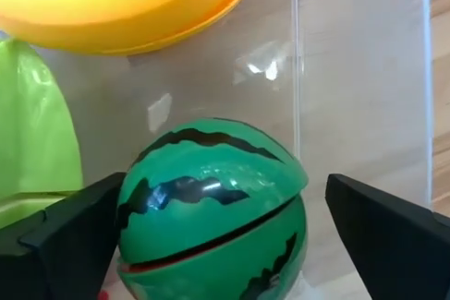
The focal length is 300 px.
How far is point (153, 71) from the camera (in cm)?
12.3
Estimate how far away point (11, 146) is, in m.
0.080
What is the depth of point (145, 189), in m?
0.077
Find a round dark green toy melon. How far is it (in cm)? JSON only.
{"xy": [212, 212], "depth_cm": 7.4}
